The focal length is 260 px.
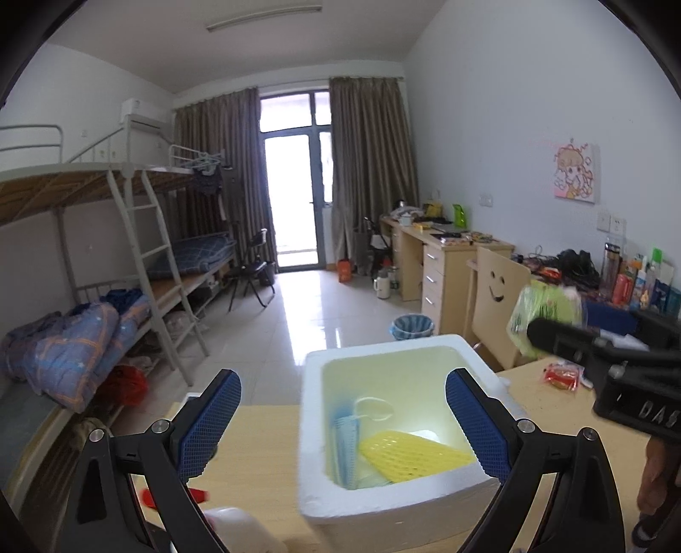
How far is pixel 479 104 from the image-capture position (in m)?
1.413

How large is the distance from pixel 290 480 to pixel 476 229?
2.198m

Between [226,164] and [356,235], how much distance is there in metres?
1.983

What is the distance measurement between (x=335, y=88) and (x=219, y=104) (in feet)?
5.257

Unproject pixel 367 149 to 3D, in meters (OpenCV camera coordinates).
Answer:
(0.331, -1.903, 3.001)

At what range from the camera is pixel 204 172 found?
2152 millimetres

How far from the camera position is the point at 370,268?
10.470 ft

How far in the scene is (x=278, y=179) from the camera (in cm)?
325.0

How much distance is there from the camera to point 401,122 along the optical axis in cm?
287.6

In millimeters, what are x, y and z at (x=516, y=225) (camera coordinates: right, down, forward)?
(1146, -469, 1409)

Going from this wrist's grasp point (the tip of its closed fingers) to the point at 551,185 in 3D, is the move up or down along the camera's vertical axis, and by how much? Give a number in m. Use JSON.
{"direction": "up", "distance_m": 0.645}

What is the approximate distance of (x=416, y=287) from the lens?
2466mm

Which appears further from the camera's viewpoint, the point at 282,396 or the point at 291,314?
the point at 291,314

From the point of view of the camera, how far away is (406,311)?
2340mm

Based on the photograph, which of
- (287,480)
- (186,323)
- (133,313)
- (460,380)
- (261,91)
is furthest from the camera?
(261,91)

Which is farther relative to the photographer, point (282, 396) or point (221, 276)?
point (221, 276)

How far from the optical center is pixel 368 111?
9.209 ft

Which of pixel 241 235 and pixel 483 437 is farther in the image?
pixel 241 235

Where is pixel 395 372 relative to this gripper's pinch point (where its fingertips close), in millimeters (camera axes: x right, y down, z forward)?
(56, 46, 135)

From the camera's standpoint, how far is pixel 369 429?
271 millimetres

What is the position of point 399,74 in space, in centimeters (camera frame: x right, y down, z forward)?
(79.9, -310.5, 262.5)

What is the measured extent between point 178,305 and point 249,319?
0.701 meters

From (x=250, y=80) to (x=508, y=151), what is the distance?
3392mm

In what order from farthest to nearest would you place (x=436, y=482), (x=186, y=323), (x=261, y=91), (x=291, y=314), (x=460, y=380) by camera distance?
(x=261, y=91), (x=291, y=314), (x=186, y=323), (x=436, y=482), (x=460, y=380)

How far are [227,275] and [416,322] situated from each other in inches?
85.11

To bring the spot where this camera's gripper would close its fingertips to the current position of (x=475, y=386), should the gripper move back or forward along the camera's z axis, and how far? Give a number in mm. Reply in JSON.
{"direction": "back", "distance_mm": 41}

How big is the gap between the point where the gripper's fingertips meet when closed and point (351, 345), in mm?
1781
